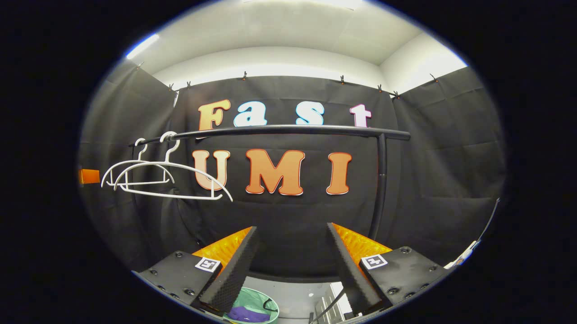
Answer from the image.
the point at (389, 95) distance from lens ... 34.3 in.
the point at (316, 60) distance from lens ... 41.2 in.
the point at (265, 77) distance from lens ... 37.9 in.
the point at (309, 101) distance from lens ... 36.6 in.
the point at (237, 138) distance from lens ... 36.8 in.
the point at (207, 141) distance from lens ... 37.4 in.
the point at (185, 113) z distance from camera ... 38.4 in.
